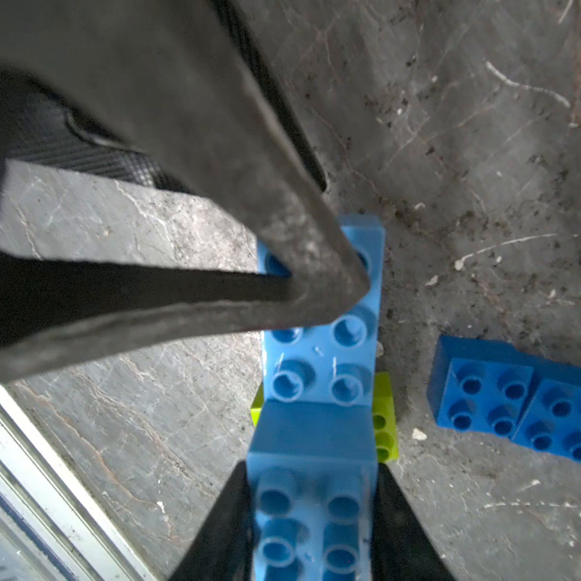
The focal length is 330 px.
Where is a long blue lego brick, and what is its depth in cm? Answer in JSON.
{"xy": [312, 463], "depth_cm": 7.7}
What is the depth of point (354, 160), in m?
0.121
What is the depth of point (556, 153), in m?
0.114
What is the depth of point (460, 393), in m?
0.128
